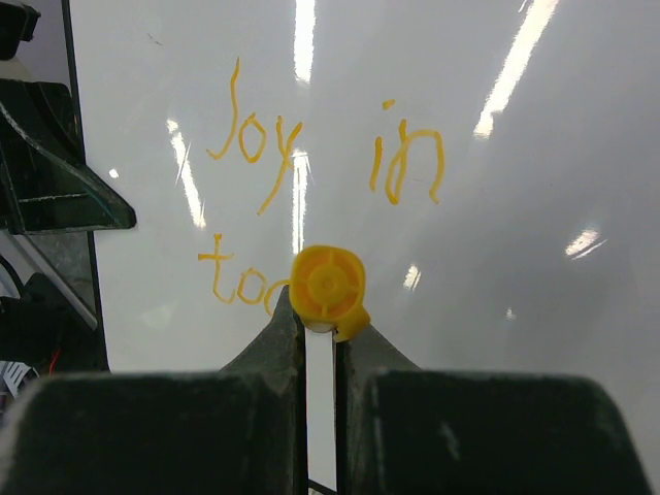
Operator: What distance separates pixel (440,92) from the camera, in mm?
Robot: That's 165 mm.
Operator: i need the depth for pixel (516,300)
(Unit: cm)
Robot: 17.3 cm, roughly.
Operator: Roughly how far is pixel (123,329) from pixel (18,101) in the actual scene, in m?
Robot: approx 0.167 m
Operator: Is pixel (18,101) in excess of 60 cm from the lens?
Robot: No
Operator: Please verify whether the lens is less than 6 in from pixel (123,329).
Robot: No
